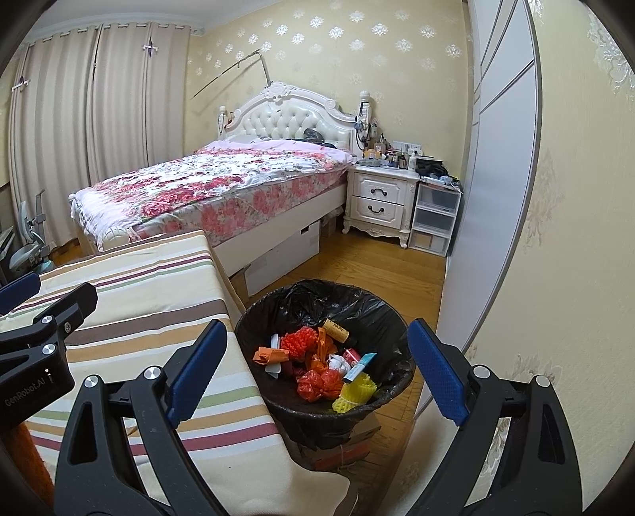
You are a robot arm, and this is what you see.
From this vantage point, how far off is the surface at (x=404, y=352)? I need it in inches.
13.3 inches.
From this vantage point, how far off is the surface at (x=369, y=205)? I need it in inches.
71.5 inches.
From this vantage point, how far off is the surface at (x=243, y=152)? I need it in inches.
77.1 inches.
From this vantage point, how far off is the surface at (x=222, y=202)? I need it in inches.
34.6 inches.
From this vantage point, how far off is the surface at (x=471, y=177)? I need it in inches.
43.0 inches.
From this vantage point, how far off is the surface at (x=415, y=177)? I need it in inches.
62.4 inches.
